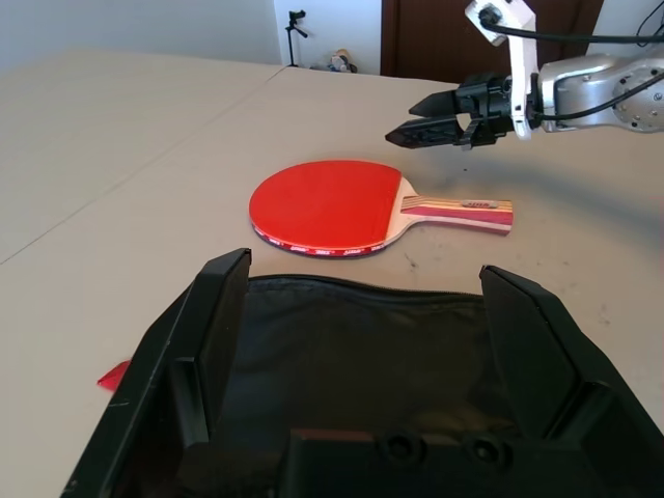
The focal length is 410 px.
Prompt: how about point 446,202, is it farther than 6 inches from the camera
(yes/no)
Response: Yes.

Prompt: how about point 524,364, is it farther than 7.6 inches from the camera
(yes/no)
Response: No.

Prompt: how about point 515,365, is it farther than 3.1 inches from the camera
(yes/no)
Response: Yes.

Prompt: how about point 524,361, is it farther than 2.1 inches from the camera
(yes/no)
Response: Yes.

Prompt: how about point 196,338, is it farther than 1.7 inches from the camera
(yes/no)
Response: Yes.

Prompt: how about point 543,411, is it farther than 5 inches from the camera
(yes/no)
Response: No.

